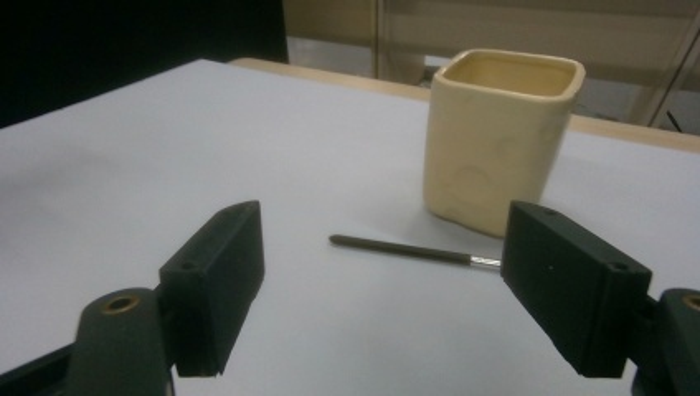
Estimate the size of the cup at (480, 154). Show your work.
Actual size ~ 12.9 cm
Edges: (457, 221), (517, 54)
Size in pixels = sqrt((517 - 457)**2 + (221 - 54)**2) = 177 px
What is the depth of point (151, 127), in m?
0.435
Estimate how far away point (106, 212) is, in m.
0.308
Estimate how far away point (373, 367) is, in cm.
19.4
